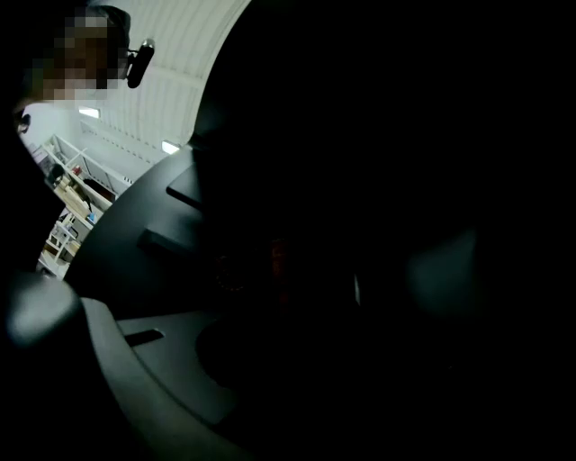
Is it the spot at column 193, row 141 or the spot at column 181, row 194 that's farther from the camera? The spot at column 193, row 141.
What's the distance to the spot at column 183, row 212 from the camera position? About 116mm.
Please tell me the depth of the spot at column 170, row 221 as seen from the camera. The camera is 104mm from the spot at column 170, row 221.
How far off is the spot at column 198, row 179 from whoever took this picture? It's roughly 142mm from the lens.
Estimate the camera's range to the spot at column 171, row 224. Somewhere near 104mm.
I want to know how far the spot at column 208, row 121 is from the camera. The spot at column 208, row 121 sits about 132mm away.
